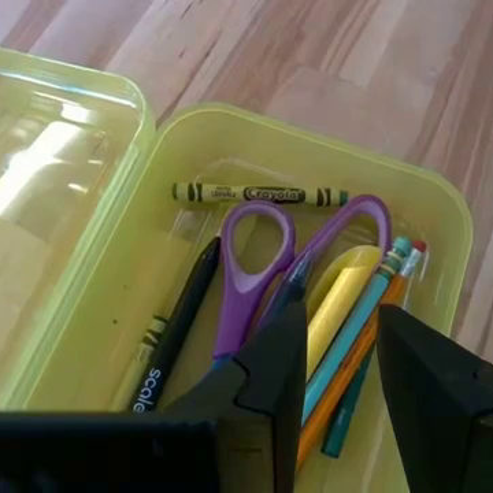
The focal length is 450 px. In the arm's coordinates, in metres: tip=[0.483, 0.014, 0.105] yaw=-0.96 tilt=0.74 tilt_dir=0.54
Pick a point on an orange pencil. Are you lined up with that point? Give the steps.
Orange pencil: pixel (319, 418)
Spot straight below the gripper: (323, 369)
Gap right in the image ≈ -0.001 m
Gap up in the image ≈ -0.019 m
Image right, in the arm's axes = (cos(yaw), sin(yaw)) = (cos(-0.96), sin(-0.96)) = (0.574, -0.819)
Image up, in the arm's axes = (-sin(yaw), cos(yaw)) = (0.819, 0.574)
Move = gap right × image right + gap up × image up = -0.001 × (0.574, -0.819) + (-0.019) × (0.819, 0.574) = (-0.016, -0.010) m
Target = tip + move = (0.483, 0.014) + (-0.016, -0.010) = (0.467, 0.004) m
Distance to move = √((-0.016)² + (-0.010)²) = 0.019 m
Lined up (within 0.02 m)? 0.019 < 0.02, so yes
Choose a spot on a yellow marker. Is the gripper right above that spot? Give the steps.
Yellow marker: pixel (347, 275)
Spot straight below the gripper: (323, 369)
Gap right in the image ≈ 0.009 m
Gap up in the image ≈ 0.036 m
Image right, in the arm's axes = (cos(yaw), sin(yaw)) = (cos(-0.96), sin(-0.96)) = (0.574, -0.819)
Image up, in the arm's axes = (-sin(yaw), cos(yaw)) = (0.819, 0.574)
Move = gap right × image right + gap up × image up = 0.009 × (0.574, -0.819) + 0.036 × (0.819, 0.574) = (0.035, 0.013) m
Target = tip + move = (0.483, 0.014) + (0.035, 0.013) = (0.518, 0.027) m
Distance to move = √(0.035² + 0.013²) = 0.037 m
Lined up (within 0.02 m)? 0.037 ≥ 0.02, so no
